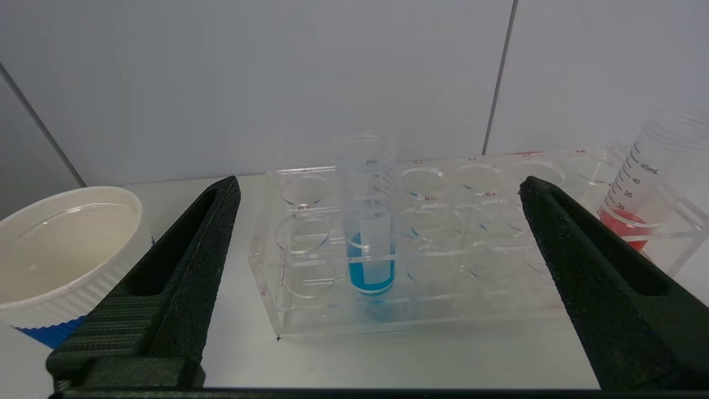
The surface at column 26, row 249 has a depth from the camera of 0.203 m.
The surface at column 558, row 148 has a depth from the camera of 0.368 m.
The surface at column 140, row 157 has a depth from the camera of 0.364 m.
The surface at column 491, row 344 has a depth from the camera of 0.227 m.
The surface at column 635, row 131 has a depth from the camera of 0.360 m.
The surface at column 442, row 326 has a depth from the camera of 0.239 m.
